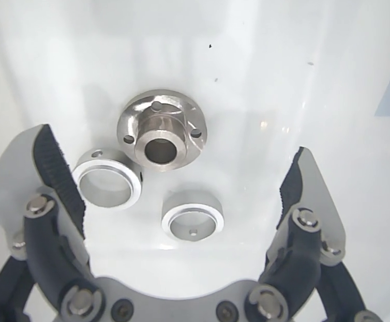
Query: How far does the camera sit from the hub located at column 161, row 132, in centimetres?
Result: That's 13.1 cm.
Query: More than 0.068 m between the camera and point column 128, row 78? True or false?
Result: True
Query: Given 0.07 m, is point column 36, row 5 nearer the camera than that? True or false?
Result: False
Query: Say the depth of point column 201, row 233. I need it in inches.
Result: 8.3 in or so.
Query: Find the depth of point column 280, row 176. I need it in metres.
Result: Its depth is about 0.191 m.
